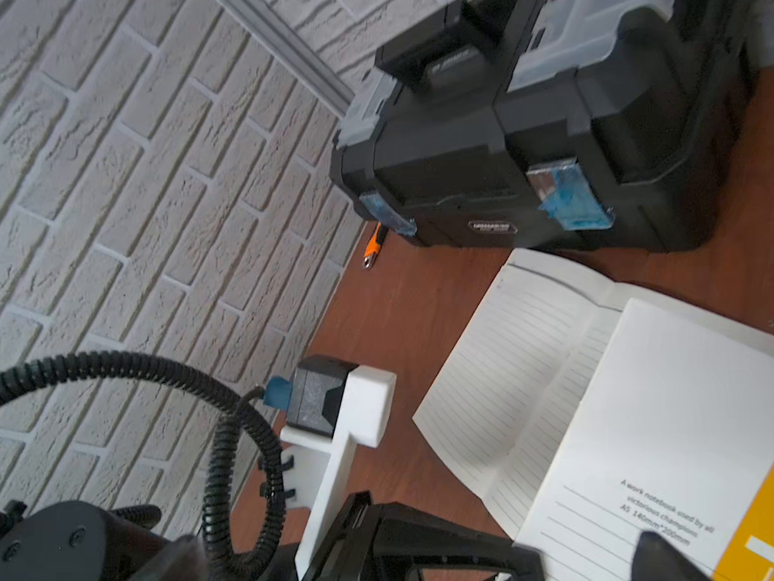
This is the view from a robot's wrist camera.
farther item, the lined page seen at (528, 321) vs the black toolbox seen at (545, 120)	lined page
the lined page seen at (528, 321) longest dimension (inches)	8
